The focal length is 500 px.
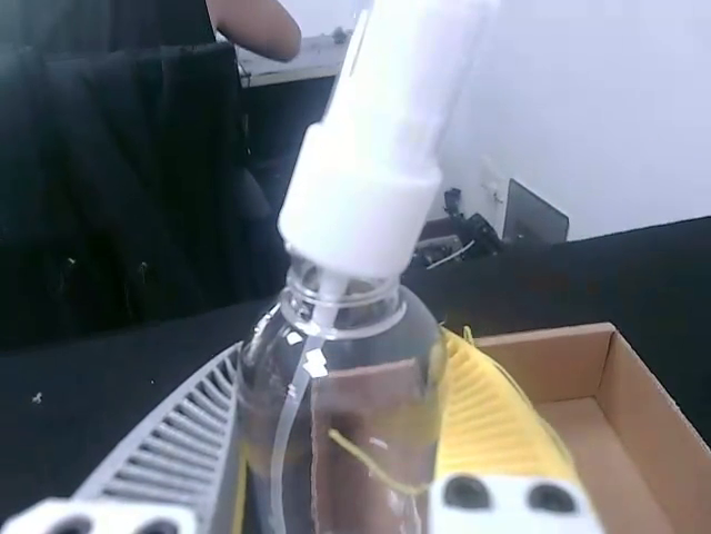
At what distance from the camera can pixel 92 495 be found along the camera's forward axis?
0.076m

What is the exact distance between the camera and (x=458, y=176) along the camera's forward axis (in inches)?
70.40

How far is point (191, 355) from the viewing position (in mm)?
389

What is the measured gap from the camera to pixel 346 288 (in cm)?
8.9

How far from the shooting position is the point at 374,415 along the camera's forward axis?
0.090 m

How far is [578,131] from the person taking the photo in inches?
45.42

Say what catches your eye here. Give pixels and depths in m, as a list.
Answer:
- bottle (334, 368): 0.089 m

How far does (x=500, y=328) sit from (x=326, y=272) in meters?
0.328

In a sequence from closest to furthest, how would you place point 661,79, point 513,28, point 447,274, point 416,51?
1. point 416,51
2. point 447,274
3. point 661,79
4. point 513,28

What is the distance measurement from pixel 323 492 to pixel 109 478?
0.122ft

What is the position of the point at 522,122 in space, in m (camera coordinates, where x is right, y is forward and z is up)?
(0.479, 1.349, 0.366)

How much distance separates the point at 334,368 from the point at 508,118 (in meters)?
1.458

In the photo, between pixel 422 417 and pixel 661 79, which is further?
pixel 661 79

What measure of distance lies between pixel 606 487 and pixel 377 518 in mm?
230

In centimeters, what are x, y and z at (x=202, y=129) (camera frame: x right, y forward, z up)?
(-16.6, 59.8, 15.5)

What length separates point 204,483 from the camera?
0.280ft

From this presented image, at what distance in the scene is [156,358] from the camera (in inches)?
15.34

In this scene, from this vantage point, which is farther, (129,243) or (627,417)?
(129,243)
